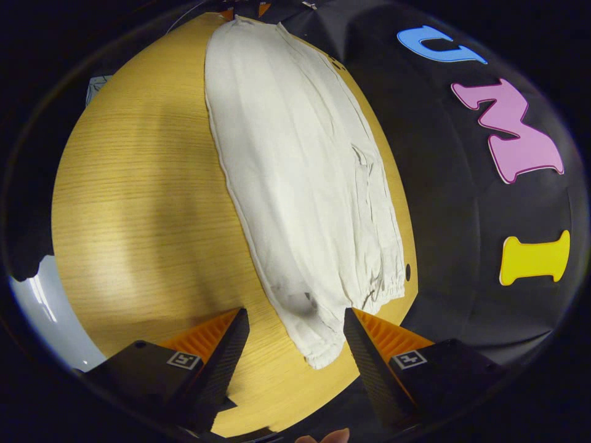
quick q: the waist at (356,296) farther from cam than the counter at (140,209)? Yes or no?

Yes

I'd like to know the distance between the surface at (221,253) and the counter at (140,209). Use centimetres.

7.3 centimetres

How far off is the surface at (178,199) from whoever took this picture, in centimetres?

12.3 centimetres

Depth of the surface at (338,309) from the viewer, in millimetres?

209 millimetres

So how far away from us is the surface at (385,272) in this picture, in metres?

0.321 metres

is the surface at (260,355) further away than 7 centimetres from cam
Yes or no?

Yes

